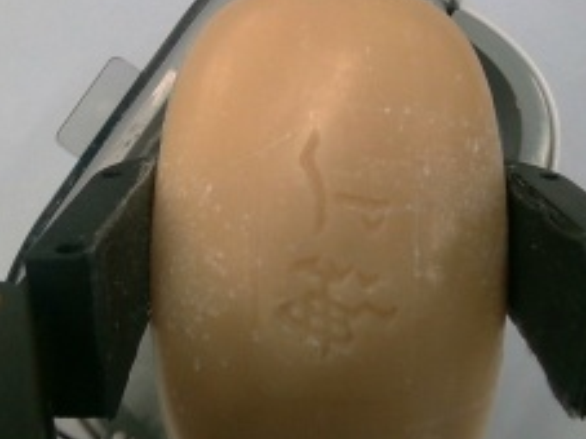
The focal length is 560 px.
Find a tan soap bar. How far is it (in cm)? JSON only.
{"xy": [329, 213], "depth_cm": 7.4}
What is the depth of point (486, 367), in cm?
8.4
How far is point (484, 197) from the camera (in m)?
0.082
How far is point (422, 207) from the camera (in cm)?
7.6
